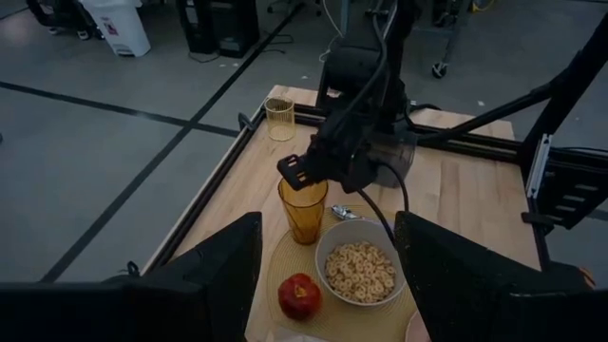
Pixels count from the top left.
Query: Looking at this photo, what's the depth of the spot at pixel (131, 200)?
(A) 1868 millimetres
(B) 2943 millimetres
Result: A
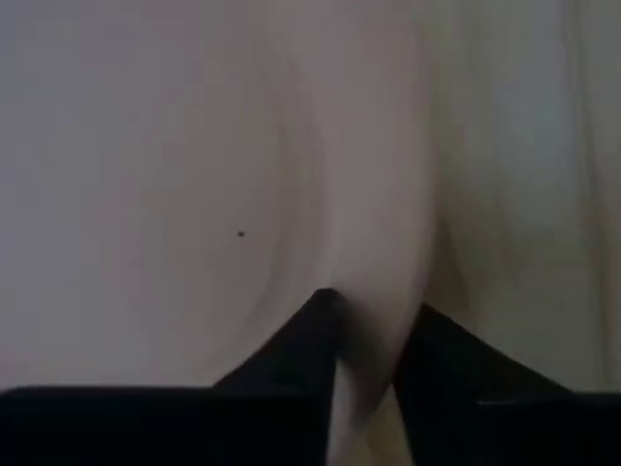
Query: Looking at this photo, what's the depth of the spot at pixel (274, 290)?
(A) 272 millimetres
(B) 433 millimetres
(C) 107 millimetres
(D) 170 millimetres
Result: C
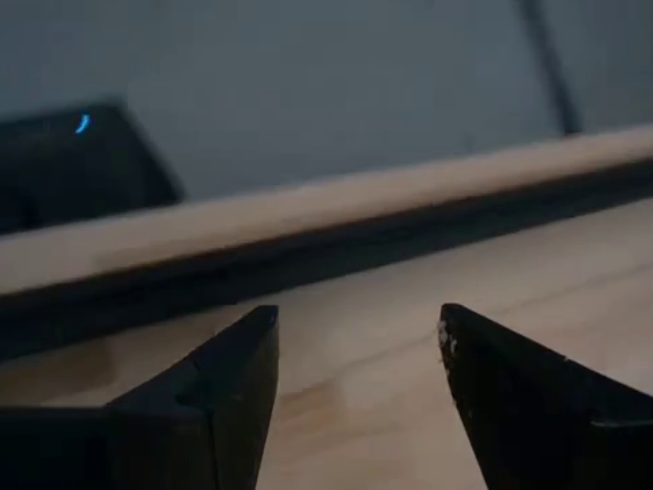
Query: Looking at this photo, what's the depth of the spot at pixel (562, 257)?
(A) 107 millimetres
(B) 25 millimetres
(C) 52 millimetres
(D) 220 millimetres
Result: D
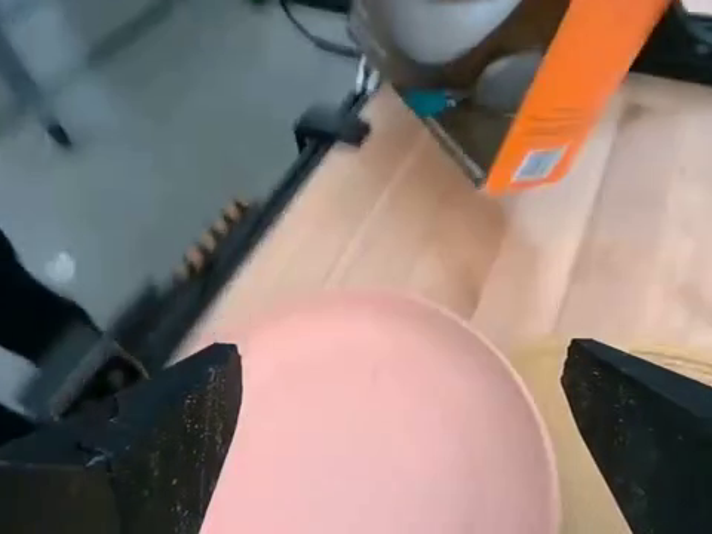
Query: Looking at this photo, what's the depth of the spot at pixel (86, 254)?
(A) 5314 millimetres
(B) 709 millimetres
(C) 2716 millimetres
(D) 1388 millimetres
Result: D
